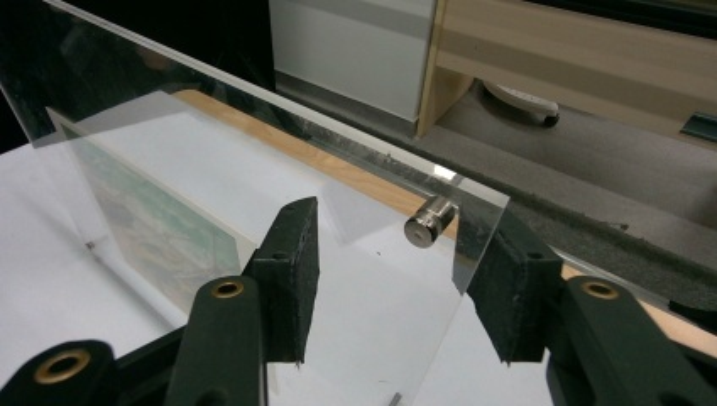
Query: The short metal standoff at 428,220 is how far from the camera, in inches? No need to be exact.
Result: 3 inches or so.
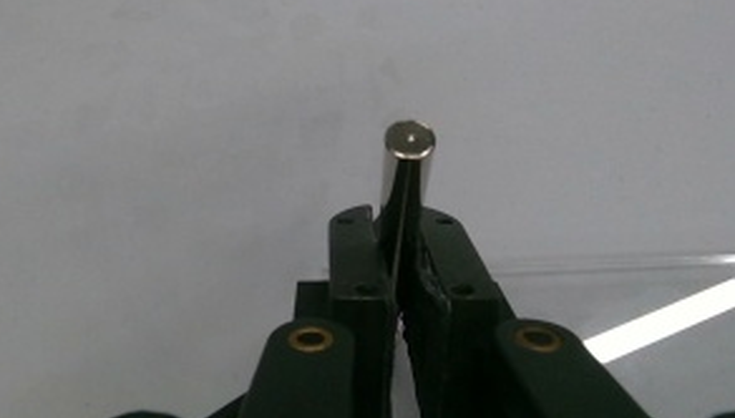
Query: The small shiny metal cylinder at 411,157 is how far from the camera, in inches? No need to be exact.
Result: 3 inches or so.
